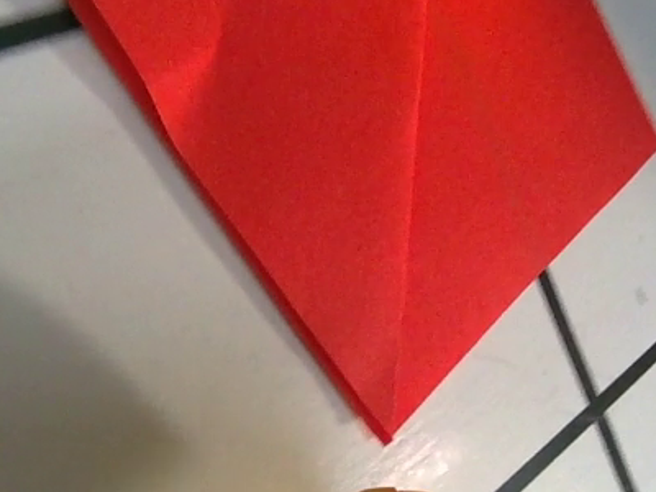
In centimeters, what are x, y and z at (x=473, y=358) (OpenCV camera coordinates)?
(2.6, 2.0, 11.5)

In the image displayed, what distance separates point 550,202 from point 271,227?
6.0cm

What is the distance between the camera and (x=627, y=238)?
137mm

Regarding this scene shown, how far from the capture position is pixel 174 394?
9.1cm

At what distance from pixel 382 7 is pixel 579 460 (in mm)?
94

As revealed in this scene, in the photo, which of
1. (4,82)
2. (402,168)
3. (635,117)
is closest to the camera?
(4,82)

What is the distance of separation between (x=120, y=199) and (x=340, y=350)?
0.129ft

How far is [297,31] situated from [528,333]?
0.069 m

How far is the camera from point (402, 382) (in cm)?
10.8

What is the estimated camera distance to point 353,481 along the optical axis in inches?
4.02

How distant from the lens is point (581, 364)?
0.128 m

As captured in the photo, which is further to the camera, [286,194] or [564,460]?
[564,460]

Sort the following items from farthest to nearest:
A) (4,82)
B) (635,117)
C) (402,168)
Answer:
(635,117) > (402,168) > (4,82)

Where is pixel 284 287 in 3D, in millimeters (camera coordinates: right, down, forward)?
(-6, 6, 99)

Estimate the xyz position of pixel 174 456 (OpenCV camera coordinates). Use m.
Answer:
(-0.021, 0.029, 0.091)

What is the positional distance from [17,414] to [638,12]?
0.147 meters

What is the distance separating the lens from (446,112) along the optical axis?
0.118 m

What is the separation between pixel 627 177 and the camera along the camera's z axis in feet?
0.456

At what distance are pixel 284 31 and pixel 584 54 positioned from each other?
0.227 feet

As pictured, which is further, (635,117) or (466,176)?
(635,117)

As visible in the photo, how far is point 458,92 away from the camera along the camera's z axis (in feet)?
0.391

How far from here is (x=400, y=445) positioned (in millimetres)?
107

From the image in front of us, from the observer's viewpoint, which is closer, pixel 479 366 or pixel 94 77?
pixel 94 77
